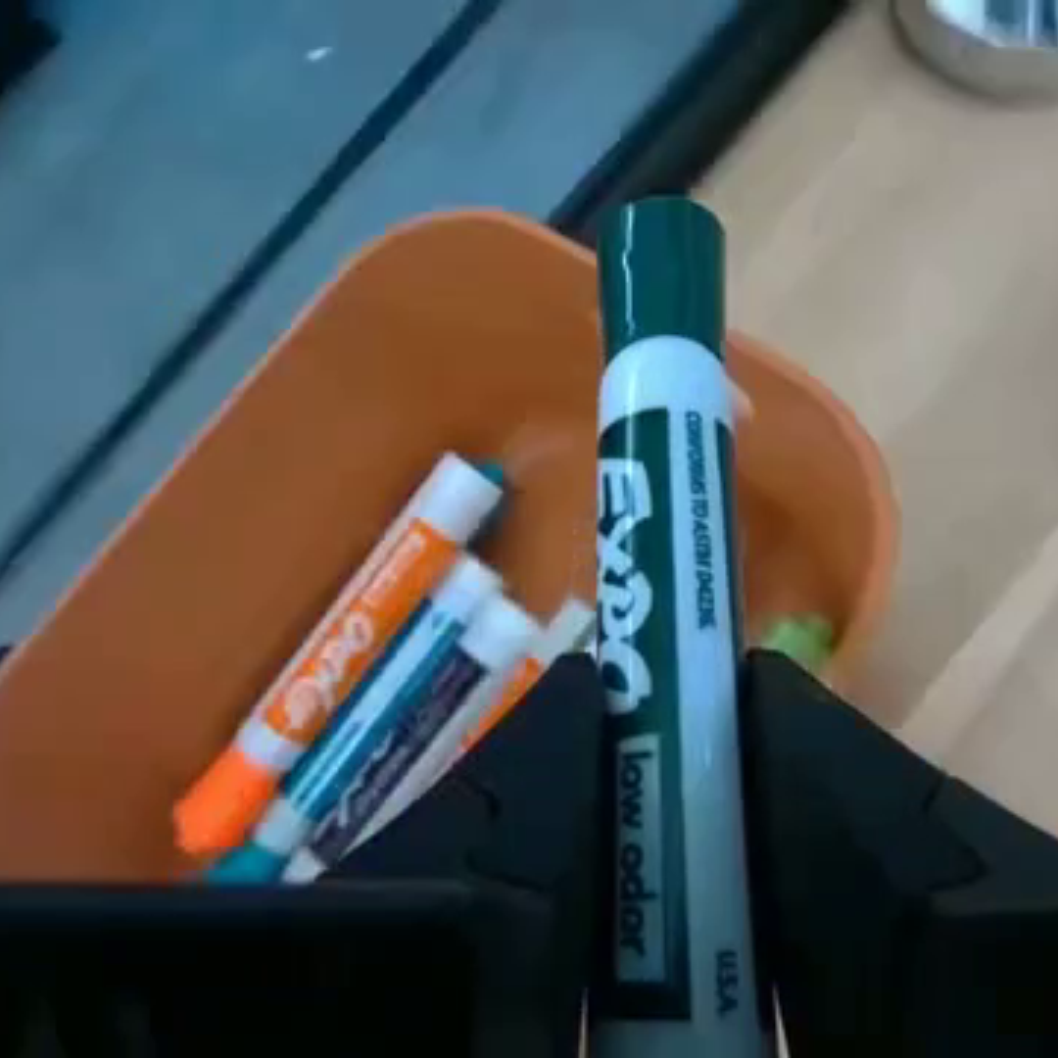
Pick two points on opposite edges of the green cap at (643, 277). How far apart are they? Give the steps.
True size ~ 1.4 cm
Edges: (599, 280), (725, 274)
Size in pixels = sqrt((725 - 599)**2 + (280 - 274)**2) = 126 px
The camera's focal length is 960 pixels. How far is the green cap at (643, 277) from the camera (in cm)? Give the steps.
Distance = focal length * true size / size in pixels = 960 * 1.4 / 126 = 10.7 cm
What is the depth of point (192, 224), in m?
1.73
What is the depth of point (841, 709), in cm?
8.8
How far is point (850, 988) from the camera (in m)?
0.07
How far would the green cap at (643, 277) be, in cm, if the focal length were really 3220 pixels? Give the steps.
Distance = focal length * true size / size in pixels = 3220 * 1.4 / 126 = 35.8 cm
